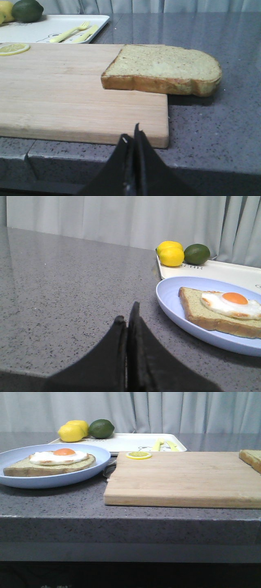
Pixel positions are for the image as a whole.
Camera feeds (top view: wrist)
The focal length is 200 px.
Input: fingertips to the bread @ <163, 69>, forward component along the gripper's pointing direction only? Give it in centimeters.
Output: 15
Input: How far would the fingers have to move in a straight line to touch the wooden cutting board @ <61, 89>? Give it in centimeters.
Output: 16
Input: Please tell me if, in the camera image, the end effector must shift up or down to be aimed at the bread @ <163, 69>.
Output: up
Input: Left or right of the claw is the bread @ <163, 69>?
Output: right
